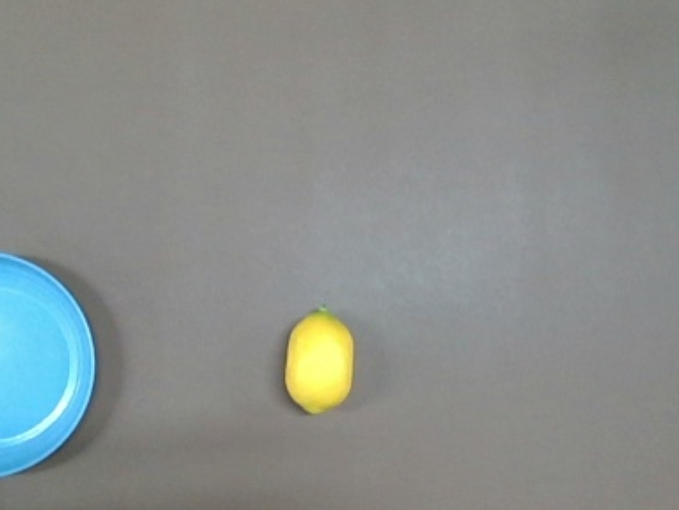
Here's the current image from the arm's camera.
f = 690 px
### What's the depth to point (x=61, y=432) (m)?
0.59 m

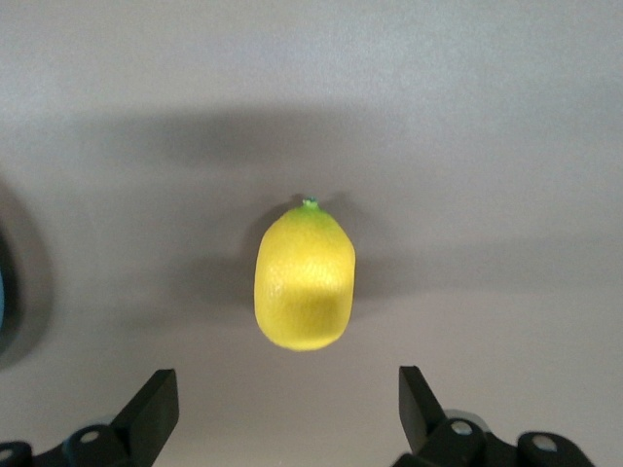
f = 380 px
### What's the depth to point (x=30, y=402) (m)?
0.30 m

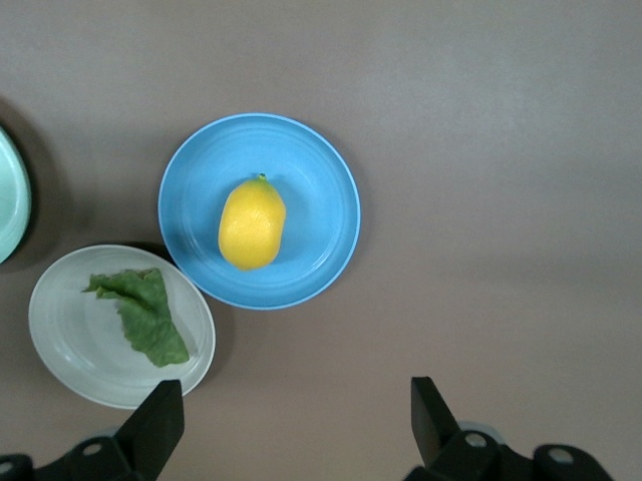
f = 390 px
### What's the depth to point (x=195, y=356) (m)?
0.43 m

